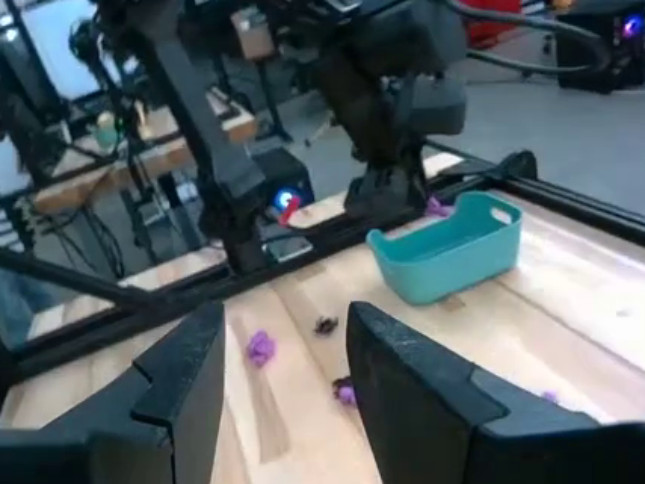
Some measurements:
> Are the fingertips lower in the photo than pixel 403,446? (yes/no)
No.
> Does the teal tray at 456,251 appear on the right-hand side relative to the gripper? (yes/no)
Yes.
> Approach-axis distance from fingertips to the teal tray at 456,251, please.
About 0.37 meters.
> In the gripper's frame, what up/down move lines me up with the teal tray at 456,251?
Down 0.12 meters.
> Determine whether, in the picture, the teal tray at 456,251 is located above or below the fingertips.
Above.
